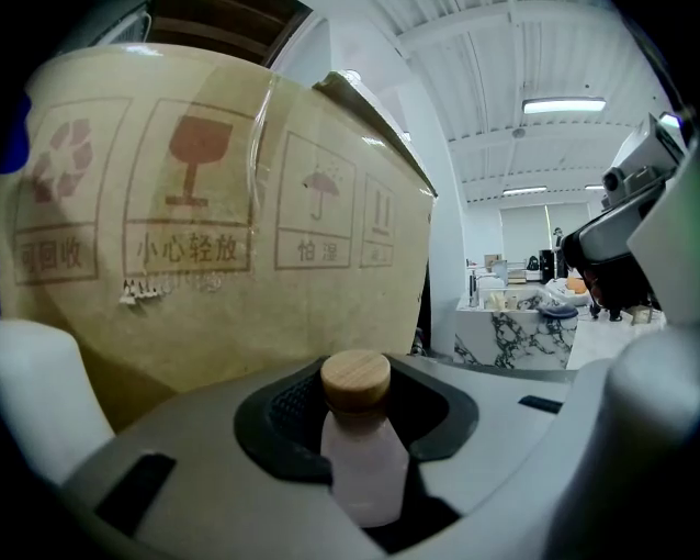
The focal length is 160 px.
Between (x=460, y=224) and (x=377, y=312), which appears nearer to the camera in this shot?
(x=377, y=312)

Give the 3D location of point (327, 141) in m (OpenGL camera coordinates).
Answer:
(-0.014, 0.084, -0.082)

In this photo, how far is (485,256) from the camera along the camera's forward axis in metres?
4.696

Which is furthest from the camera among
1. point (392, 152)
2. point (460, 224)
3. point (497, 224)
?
point (497, 224)

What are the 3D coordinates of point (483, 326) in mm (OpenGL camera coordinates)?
(476, -169, -488)

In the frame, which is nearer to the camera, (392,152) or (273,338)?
(273,338)

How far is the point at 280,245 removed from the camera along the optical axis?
7.6 centimetres

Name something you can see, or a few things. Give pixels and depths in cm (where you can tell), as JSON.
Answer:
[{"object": "box", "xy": [218, 219], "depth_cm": 5.4}, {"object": "small pale pink bottle", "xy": [365, 466]}]

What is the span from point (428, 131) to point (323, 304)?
1533 mm

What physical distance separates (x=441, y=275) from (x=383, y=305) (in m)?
1.072

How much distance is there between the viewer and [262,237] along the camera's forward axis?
69 mm

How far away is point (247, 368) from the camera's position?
0.089 metres

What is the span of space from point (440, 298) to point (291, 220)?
1.207 metres

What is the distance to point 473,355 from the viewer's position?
0.513 metres

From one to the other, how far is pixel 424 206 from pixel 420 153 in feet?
4.062

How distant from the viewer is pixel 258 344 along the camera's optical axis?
0.246 feet

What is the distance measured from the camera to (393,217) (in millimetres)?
148

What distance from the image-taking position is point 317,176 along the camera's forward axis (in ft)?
0.272
